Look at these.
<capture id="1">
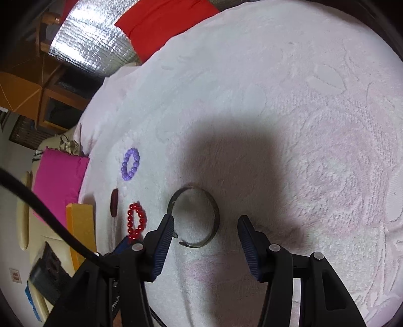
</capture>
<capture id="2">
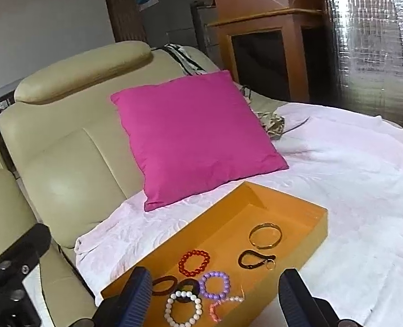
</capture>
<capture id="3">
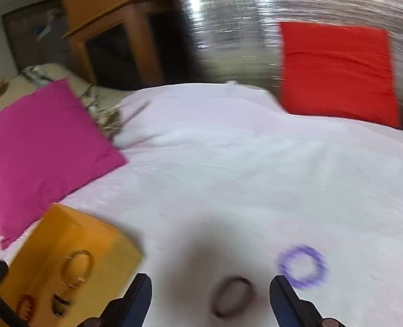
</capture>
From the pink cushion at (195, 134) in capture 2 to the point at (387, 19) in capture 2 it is 90.3 centimeters.
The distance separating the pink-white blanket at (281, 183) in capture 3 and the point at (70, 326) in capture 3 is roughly 35.7 centimeters.
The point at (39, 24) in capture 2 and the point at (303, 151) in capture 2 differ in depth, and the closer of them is the point at (303, 151) in capture 2.
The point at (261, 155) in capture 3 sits 44.6 centimeters from the camera.
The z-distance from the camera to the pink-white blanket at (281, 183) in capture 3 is 36.1 centimeters.
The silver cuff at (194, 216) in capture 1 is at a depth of 15.3 centimeters.
